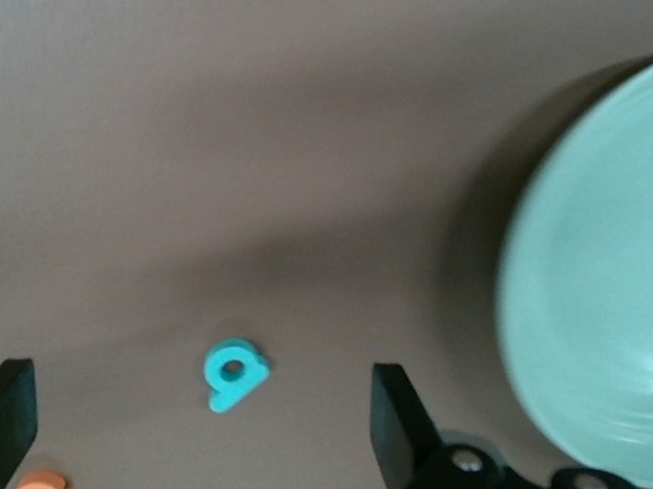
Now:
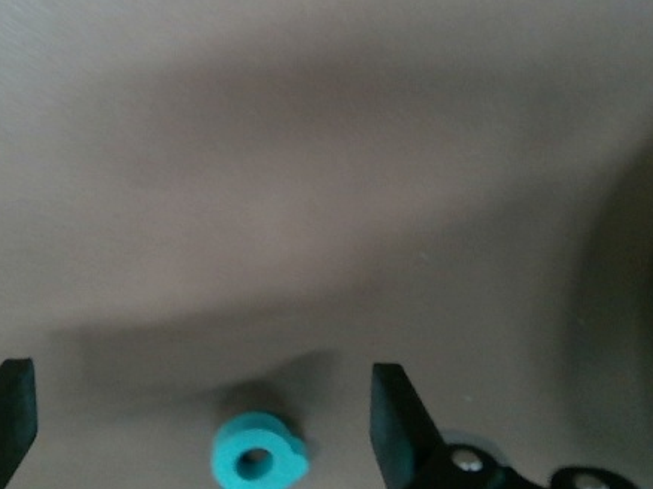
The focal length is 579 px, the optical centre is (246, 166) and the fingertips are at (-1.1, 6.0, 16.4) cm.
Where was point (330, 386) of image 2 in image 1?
[285, 320]
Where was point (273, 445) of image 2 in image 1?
[245, 358]
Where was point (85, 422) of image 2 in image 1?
[119, 342]
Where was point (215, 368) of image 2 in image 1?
[208, 306]
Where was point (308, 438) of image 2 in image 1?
[269, 356]
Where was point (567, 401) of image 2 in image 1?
[442, 333]
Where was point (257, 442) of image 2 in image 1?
[234, 356]
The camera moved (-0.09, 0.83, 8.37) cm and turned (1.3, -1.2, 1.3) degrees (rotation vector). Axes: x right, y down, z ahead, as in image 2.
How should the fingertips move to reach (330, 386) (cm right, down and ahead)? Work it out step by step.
In image 1: (285, 320)
Lens distortion: small
Without the rotation = (285, 320) rotated by (-1.3, 1.2, -1.3) degrees = (301, 333)
Parallax in y = 333 - 386 = -53 px
Pixels from centre = 333 - 166 = 167 px
Depth = (focal length * move down - pixels from centre * move ahead) / parallax = (579 * 0.83 - 167 * 8.37) / (-53) = (480.57 - 1397.79) / (-53) = -917.22 / (-53) = 17.3 cm
Right of the camera = (x - centre x) * depth / focal length = (330 - 246) * 17.3 / 579 = 2.5 cm
Down from the camera = (y - centre y) * depth / focal length = (386 - 166) * 17.3 / 579 = 6.6 cm
From the fingertips = (right, down, depth) - fingertips = (2.5, 6.6, 17.3) - (-1.1, 6.0, 16.4) = (3.6, 0.6, 0.9) cm
Would closing now pinch that exact spot? maybe
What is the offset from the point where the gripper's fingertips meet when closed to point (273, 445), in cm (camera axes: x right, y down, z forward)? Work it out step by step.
In image 1: (245, 358)
Lens distortion: small
Without the rotation = (245, 358) rotated by (-1.3, 1.2, -1.3) degrees = (262, 373)
Parallax in y = 373 - 445 = -72 px
Pixels from centre = 373 - 166 = 207 px
Depth = (focal length * move down - pixels from centre * move ahead) / parallax = (579 * 0.83 - 207 * 8.37) / (-72) = (480.57 - 1732.59) / (-72) = -1252.02 / (-72) = 17.4 cm
Right of the camera = (x - centre x) * depth / focal length = (273 - 246) * 17.4 / 579 = 0.8 cm
Down from the camera = (y - centre y) * depth / focal length = (445 - 166) * 17.4 / 579 = 8.4 cm
From the fingertips = (right, down, depth) - fingertips = (0.8, 8.4, 17.4) - (-1.1, 6.0, 16.4) = (1.9, 2.4, 1.0) cm
Would closing now pinch that exact spot? no
